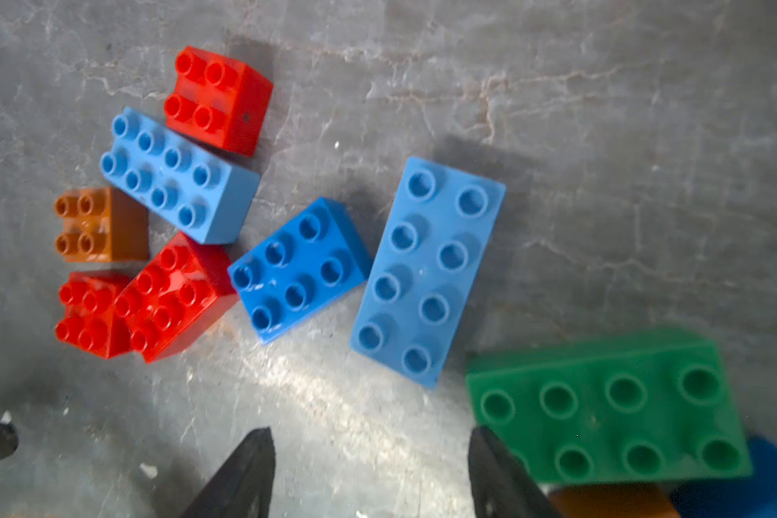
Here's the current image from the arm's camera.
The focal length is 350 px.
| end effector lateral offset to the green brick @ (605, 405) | 6 centimeters to the right |
